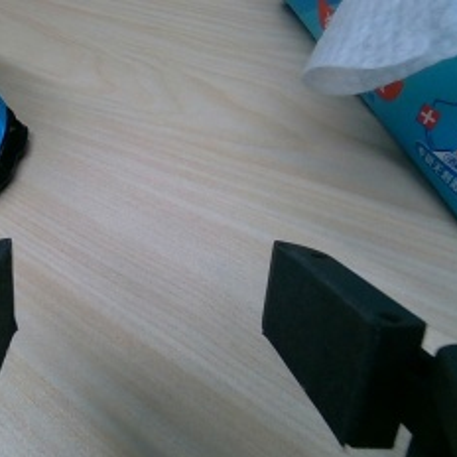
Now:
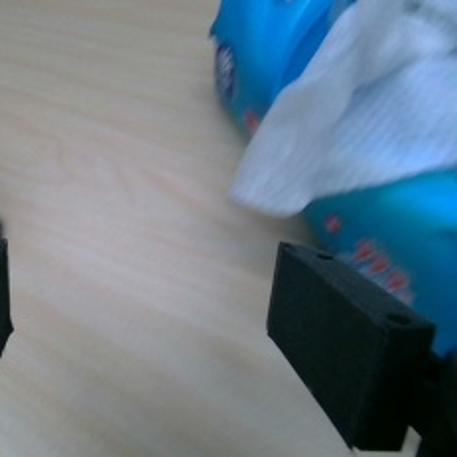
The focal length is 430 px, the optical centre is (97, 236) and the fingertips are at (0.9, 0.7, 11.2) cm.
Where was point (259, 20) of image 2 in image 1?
out of view
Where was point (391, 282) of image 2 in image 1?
out of view
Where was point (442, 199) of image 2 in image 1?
out of view
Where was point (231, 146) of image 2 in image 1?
[296, 53]
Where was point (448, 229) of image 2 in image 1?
out of view
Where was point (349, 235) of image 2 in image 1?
[449, 130]
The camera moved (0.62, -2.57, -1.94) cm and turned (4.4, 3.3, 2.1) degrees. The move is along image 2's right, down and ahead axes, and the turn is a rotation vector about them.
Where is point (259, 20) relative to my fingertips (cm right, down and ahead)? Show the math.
In image 1: out of view, so can't triangulate
Depth by eye ≈ 19.2 cm
Right of the camera = (x - centre x) * depth / focal length = (259 - 97) * 19.2 / 430 = 7.2 cm
Down from the camera = (y - centre y) * depth / focal length = (20 - 236) * 19.2 / 430 = -9.6 cm
Offset = (right, down, depth) - fingertips = (7.2, -9.6, 19.2) - (0.9, 0.7, 11.2) = (6.3, -10.3, 8.0) cm
Would closing now pinch that exact spot? no
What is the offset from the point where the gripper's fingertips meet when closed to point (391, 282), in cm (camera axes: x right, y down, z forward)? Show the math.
In image 1: out of view, so can't triangulate
Depth by eye ≈ 14.2 cm
Right of the camera = (x - centre x) * depth / focal length = (391 - 97) * 14.2 / 430 = 9.7 cm
Down from the camera = (y - centre y) * depth / focal length = (282 - 236) * 14.2 / 430 = 1.5 cm
Offset = (right, down, depth) - fingertips = (9.7, 1.5, 14.2) - (0.9, 0.7, 11.2) = (8.8, 0.8, 3.0) cm
Would closing now pinch that exact spot? no
